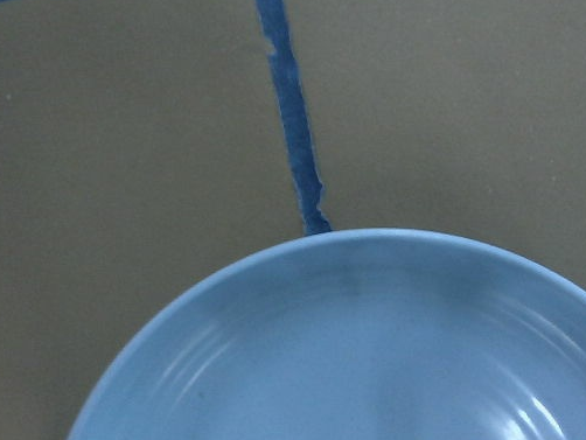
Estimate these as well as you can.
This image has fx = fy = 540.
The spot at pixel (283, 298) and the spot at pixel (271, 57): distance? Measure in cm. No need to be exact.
~8 centimeters
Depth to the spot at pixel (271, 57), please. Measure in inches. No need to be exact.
~7 inches
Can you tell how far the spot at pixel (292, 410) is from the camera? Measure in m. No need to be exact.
~0.18 meters
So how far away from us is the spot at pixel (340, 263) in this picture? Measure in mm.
~163 millimeters
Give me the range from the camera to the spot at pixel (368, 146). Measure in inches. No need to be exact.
~7 inches
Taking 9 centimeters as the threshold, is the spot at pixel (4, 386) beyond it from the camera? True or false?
true
